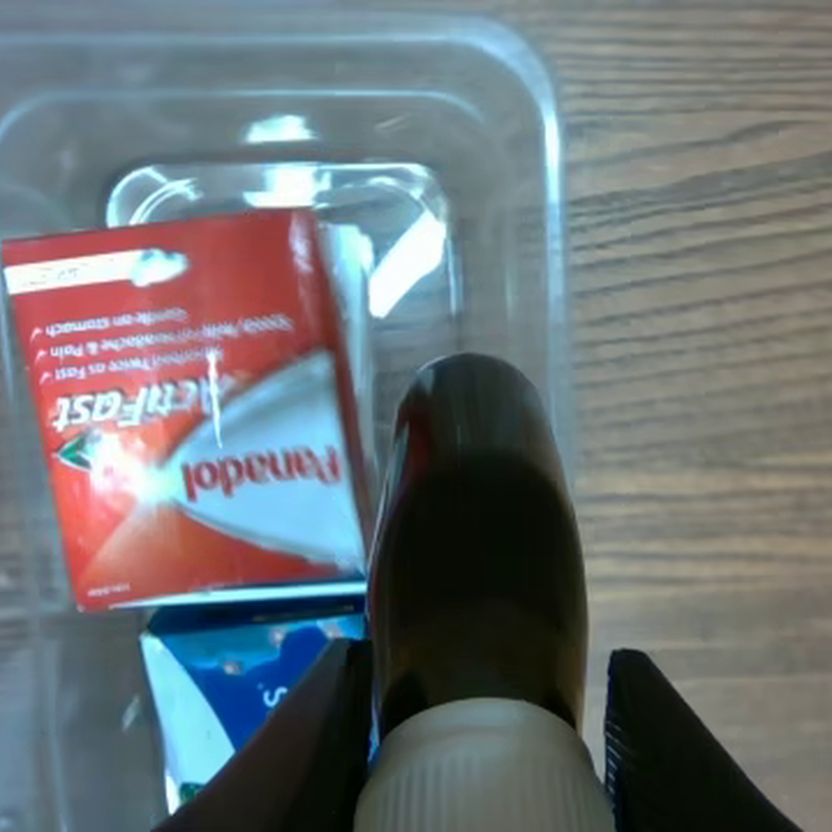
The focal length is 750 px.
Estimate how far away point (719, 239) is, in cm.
26.5
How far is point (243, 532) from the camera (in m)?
0.181
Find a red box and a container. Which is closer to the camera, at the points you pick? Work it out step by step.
Red box: at (176, 315), depth ≈ 17.3 cm
Container: at (45, 100), depth ≈ 22.9 cm
Comparison: 17.3 < 22.9
Answer: red box
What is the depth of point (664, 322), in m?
0.267
